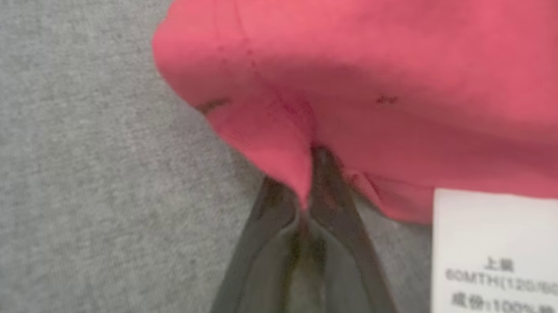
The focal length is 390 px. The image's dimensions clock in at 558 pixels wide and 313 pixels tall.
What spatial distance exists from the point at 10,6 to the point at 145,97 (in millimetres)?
49

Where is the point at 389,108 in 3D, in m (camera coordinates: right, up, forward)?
(0.025, 0.011, 0.088)

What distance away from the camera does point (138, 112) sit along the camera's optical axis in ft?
0.326

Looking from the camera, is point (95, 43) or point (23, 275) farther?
point (95, 43)

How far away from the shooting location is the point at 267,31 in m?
0.079

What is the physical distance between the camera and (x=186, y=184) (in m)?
0.093

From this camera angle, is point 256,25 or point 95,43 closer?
point 256,25

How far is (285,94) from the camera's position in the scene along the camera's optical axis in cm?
8.8

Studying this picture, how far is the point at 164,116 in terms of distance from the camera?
0.100m

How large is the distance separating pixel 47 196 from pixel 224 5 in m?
0.056

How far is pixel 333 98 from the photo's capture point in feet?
0.295

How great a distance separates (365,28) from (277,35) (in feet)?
0.063

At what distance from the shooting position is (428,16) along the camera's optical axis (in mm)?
87

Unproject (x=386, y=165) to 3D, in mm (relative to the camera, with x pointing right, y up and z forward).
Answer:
(27, -2, 96)

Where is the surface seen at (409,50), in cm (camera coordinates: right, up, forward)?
(2.8, 2.3, 8.2)

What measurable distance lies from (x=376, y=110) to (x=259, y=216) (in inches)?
1.41

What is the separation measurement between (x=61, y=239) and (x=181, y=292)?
0.088 feet

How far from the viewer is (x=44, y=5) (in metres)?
0.110

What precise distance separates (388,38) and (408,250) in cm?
4.9

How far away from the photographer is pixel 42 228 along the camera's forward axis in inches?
3.29
